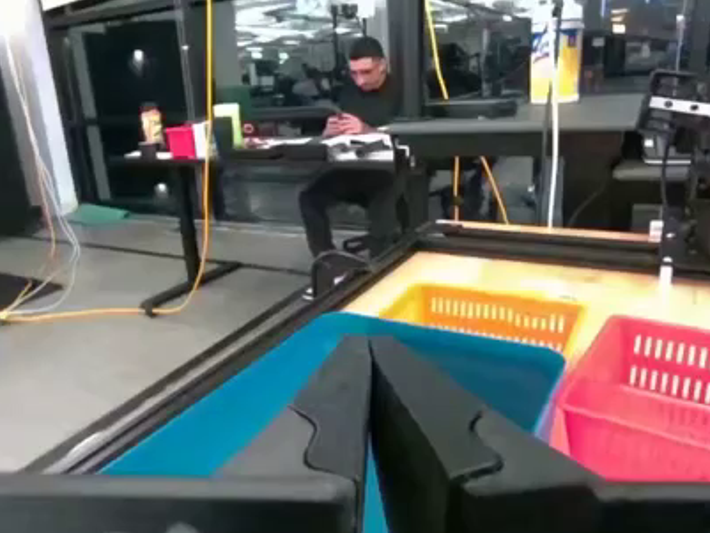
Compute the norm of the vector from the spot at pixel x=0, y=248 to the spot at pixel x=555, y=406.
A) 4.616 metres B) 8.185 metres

A

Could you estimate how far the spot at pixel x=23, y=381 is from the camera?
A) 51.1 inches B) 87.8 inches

B

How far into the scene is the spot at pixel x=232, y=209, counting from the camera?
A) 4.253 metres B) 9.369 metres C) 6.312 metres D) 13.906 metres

A

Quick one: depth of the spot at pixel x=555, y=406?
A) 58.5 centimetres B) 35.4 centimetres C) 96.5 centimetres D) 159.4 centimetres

B

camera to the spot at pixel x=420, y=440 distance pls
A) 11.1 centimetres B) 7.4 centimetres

B

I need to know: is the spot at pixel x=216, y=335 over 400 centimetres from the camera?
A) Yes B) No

B

